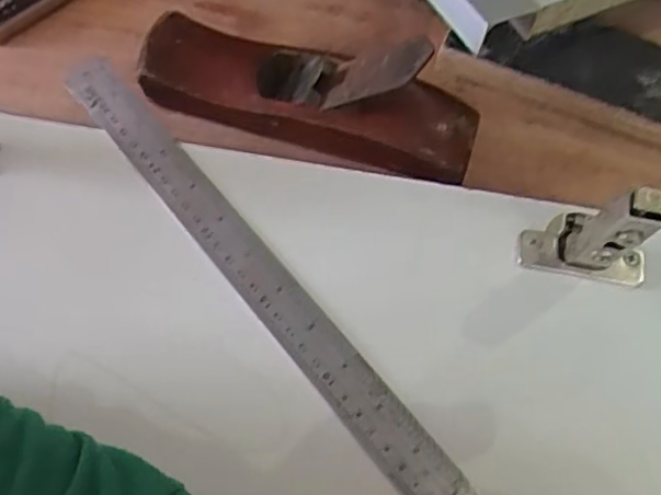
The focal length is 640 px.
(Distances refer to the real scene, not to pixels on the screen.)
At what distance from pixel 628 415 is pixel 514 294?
0.249 ft

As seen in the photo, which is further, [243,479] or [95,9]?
[95,9]

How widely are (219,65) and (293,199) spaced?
0.10 m

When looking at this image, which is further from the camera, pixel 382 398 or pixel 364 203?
pixel 364 203

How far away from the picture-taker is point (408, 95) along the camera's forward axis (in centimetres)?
36.2

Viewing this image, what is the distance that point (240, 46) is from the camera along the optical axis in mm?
381

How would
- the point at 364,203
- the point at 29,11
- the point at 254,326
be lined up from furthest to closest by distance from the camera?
the point at 29,11 → the point at 364,203 → the point at 254,326

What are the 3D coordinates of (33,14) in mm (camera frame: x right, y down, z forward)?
(-195, -151, 421)

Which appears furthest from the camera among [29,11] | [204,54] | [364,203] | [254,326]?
[29,11]

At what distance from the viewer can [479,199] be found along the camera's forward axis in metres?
0.35

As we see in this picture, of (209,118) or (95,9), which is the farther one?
(95,9)

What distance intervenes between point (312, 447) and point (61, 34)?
0.32 m

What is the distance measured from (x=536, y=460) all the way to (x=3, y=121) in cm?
33.3

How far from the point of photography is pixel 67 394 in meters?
0.28

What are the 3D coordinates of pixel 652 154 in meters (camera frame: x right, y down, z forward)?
(0.187, -0.052, 0.392)

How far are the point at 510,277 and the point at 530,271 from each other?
11 millimetres

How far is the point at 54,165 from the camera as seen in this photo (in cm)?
34.1

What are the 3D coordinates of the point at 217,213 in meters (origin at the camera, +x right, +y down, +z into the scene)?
(-0.060, -0.018, 0.334)

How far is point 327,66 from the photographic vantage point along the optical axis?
1.219ft

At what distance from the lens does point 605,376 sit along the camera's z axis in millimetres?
307

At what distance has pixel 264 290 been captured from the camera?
0.32 m

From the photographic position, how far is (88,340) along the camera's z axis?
29.9 centimetres

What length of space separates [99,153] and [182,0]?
13.7 centimetres
